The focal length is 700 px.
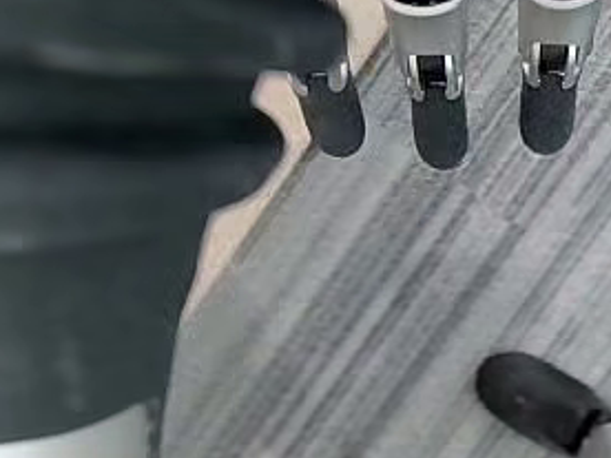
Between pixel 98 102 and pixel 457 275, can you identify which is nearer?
pixel 98 102

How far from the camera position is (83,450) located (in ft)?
0.24

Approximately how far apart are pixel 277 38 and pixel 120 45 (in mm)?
16

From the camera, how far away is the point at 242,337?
0.66m

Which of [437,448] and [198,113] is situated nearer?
[198,113]

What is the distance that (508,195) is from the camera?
60.0cm

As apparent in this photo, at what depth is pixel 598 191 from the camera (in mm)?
577

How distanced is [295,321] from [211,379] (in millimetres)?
98

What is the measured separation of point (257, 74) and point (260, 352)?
0.60 m

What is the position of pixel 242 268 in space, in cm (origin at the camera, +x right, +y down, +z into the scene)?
(-5.7, 3.7, 66.5)

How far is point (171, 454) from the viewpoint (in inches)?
26.40

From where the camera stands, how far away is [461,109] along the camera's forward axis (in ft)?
0.60

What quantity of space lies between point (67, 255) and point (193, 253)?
0.57 inches

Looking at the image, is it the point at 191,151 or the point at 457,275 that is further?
the point at 457,275

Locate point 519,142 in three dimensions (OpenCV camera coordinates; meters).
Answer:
(0.187, -0.077, 0.601)

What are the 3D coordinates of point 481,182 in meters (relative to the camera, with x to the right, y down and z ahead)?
(0.155, -0.042, 0.608)

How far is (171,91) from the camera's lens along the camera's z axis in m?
0.06

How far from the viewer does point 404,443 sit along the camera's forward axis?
23.90 inches

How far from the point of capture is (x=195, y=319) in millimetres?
675

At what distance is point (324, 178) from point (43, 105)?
0.60 metres

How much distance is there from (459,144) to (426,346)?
0.44 metres
